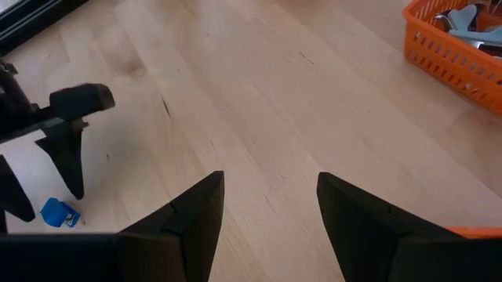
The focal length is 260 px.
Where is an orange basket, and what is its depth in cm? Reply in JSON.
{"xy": [453, 62], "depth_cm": 21.3}
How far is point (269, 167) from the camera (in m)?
0.25
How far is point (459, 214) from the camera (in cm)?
19.7
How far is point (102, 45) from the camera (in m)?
0.37
